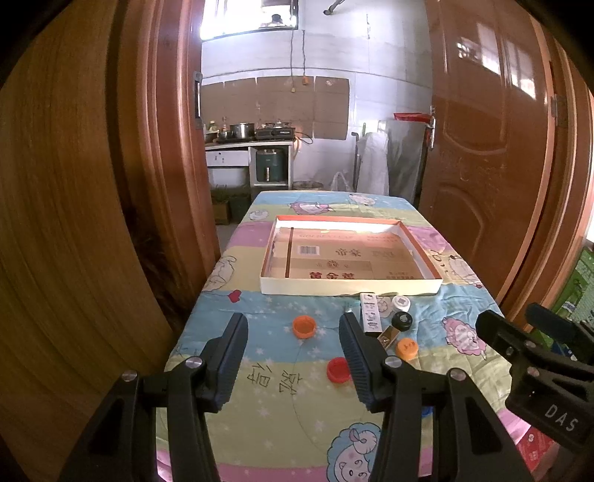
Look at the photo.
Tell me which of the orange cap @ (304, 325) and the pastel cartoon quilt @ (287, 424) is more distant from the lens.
The orange cap
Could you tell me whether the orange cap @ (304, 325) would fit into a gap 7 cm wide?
Yes
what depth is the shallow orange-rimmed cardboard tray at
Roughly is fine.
43 cm
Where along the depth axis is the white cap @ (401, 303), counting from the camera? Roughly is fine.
31 cm
